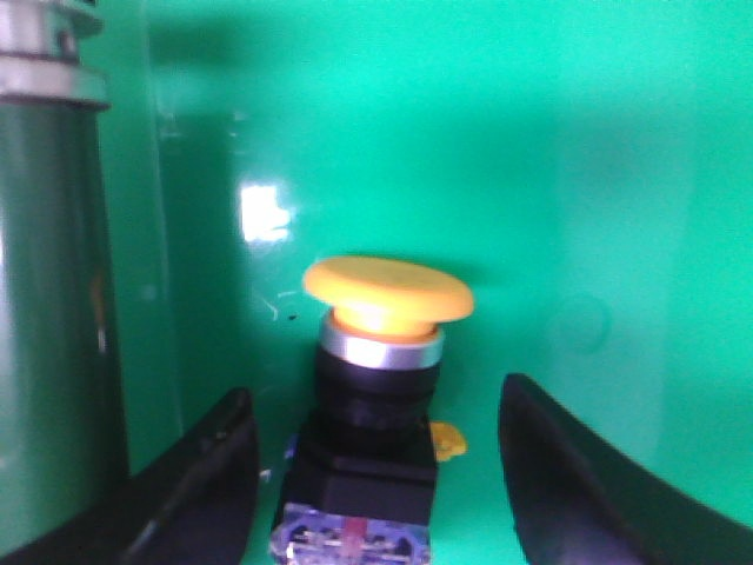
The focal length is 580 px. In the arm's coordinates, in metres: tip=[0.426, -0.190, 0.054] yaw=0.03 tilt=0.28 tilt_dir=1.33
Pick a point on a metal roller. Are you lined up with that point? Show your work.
Metal roller: at (47, 296)
Where the gripper would land: (384, 416)
Offset right in the image ≈ -0.050 m
Offset up in the image ≈ 0.032 m
Image right, in the arm's axes = (cos(yaw), sin(yaw)) = (cos(0.03), sin(0.03)) = (1.000, 0.030)
Image up, in the arm's axes = (-sin(yaw), cos(yaw)) = (-0.030, 1.000)
Move = offset right × image right + offset up × image up = -0.050 × (1.000, 0.030) + 0.032 × (-0.030, 1.000) = (-0.051, 0.030) m
Goal = tip + move = (0.426, -0.190) + (-0.051, 0.030) = (0.375, -0.160) m
Length of the move = √((-0.051)² + 0.030²) = 0.059 m
Lined up (within 0.02 m)? 0.059 ≥ 0.02, so no
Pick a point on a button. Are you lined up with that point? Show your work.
Button: at (388, 293)
Where the gripper would land: (384, 416)
Offset right in the image ≈ 0.002 m
Offset up in the image ≈ 0.026 m
Image right, in the arm's axes = (cos(yaw), sin(yaw)) = (cos(0.03), sin(0.03)) = (1.000, 0.030)
Image up, in the arm's axes = (-sin(yaw), cos(yaw)) = (-0.030, 1.000)
Move = offset right × image right + offset up × image up = 0.002 × (1.000, 0.030) + 0.026 × (-0.030, 1.000) = (0.001, 0.026) m
Goal = tip + move = (0.426, -0.190) + (0.001, 0.026) = (0.427, -0.164) m
Length of the move = √(0.001² + 0.026²) = 0.026 m
Lined up (within 0.02 m)? 0.026 ≥ 0.02, so no
